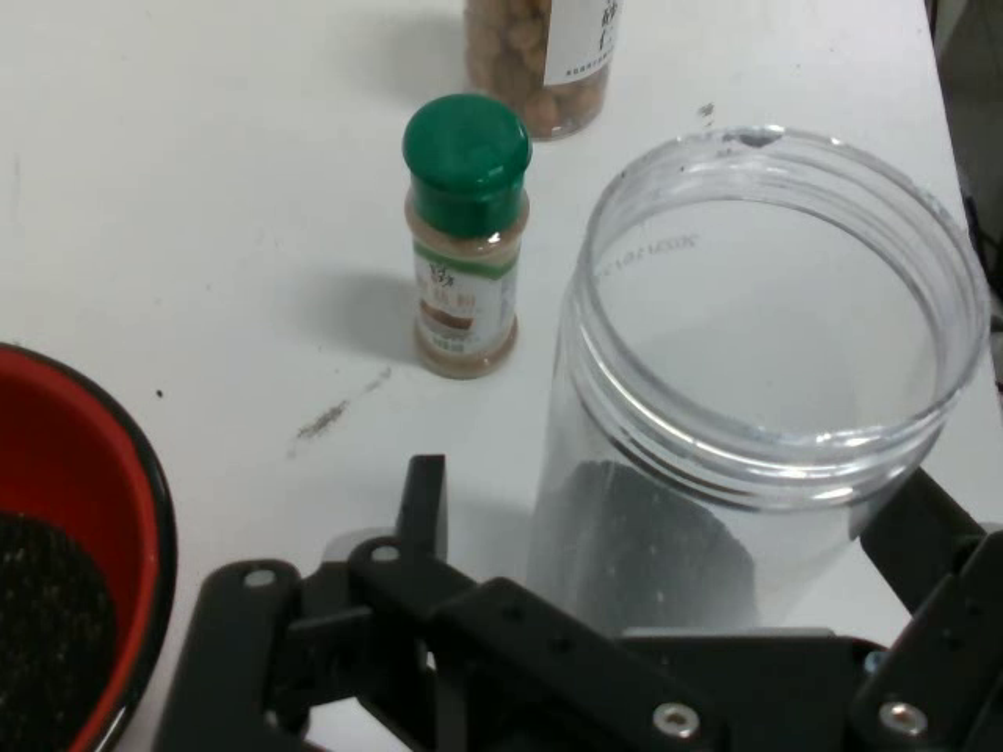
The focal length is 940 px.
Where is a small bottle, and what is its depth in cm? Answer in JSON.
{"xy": [467, 149], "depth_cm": 26.1}
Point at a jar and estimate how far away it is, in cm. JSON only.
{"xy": [538, 54], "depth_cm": 36.7}
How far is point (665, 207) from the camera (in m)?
0.165
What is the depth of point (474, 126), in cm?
26.6
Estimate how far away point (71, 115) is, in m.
0.404
